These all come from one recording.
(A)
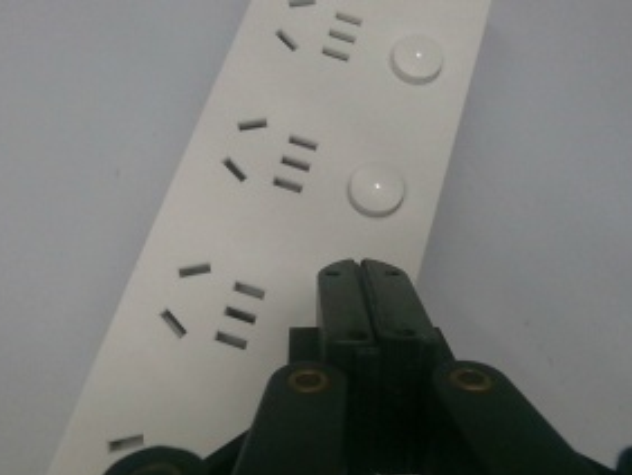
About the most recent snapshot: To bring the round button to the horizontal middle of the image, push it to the left.
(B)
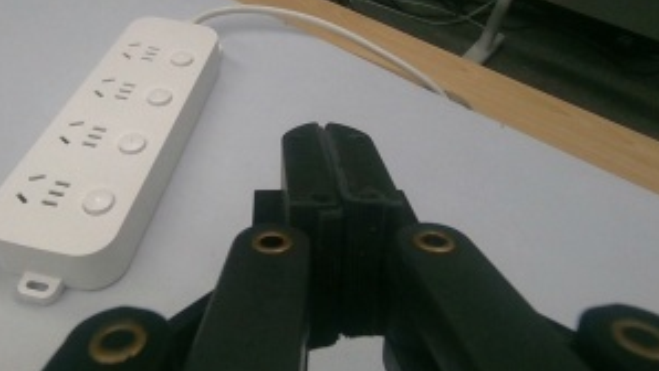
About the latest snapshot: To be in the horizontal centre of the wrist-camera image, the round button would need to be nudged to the right.
